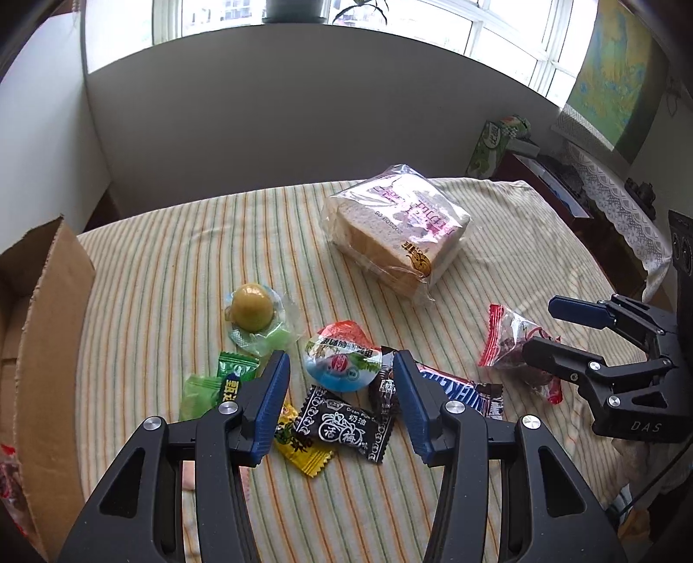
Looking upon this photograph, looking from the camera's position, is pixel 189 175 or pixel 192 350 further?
pixel 189 175

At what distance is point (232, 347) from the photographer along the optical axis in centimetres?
15.0

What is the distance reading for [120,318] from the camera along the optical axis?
0.144 metres

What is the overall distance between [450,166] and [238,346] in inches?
34.36

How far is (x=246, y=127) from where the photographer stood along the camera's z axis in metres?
0.515

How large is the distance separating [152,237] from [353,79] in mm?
568

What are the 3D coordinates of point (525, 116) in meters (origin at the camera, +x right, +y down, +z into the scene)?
(0.651, -0.609, 0.630)

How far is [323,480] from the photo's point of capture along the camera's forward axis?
4.36 inches

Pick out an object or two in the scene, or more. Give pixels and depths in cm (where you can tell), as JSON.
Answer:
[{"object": "round yellow-green jelly", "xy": [254, 308], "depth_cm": 15.1}, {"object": "yellow candy", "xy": [299, 448], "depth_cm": 11.6}, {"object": "open cardboard box", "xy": [52, 303]}, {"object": "jelly cup", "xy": [338, 362], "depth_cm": 13.5}, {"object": "black plum candy", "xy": [347, 427], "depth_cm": 12.3}]

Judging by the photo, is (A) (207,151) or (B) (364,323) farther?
(A) (207,151)

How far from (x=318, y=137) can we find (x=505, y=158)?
56.0cm

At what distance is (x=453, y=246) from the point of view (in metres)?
0.195

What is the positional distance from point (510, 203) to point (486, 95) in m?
0.590

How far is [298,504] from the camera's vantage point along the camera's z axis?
0.101m

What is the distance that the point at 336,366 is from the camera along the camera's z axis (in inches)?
5.27

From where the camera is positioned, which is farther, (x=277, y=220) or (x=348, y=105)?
(x=348, y=105)

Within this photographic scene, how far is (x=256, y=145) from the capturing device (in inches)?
22.11

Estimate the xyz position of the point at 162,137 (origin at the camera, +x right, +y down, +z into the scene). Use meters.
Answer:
(-0.421, -0.354, 0.447)
